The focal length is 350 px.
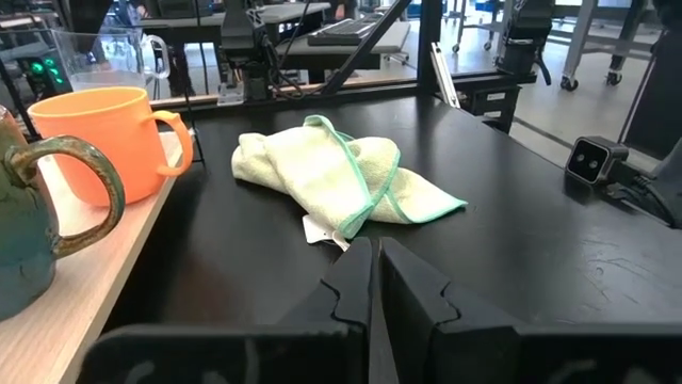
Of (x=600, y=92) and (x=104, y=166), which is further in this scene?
(x=600, y=92)

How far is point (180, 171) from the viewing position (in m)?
0.32

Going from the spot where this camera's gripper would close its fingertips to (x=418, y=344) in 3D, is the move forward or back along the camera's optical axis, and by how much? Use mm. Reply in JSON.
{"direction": "back", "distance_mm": 41}

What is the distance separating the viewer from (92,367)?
36 mm

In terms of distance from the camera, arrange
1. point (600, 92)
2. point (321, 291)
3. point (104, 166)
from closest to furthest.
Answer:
point (321, 291), point (104, 166), point (600, 92)

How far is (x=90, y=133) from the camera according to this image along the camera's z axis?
267 millimetres

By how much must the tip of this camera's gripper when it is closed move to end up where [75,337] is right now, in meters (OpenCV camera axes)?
(-0.164, 0.062, 0.086)

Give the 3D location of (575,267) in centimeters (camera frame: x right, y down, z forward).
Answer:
(19.6, 6.0, 28.8)

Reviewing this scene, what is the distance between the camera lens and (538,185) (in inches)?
15.89

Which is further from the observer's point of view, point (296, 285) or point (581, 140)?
point (581, 140)

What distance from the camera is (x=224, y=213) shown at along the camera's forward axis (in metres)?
0.38

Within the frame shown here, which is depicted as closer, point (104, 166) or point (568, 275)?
point (104, 166)

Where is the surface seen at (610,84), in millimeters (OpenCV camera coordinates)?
(2749, -1144, 3521)

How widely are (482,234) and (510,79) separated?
0.61m

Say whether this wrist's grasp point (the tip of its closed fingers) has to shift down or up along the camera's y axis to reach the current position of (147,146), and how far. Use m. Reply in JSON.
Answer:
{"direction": "up", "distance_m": 0.063}

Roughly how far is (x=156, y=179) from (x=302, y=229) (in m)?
0.15

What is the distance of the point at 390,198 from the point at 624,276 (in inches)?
8.04

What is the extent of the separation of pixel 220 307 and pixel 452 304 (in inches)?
9.55

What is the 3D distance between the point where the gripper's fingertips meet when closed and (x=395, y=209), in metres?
0.23

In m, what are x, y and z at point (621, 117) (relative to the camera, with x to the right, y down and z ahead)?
(2.221, -0.621, 2.725)

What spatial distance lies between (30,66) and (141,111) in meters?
4.47

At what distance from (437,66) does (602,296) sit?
1.855 feet

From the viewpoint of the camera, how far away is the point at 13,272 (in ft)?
0.64

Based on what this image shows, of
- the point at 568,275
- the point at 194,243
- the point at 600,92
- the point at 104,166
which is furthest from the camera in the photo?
the point at 600,92

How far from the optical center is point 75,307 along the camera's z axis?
214 millimetres

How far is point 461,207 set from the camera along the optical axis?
37.0 centimetres

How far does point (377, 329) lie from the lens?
0.24 metres
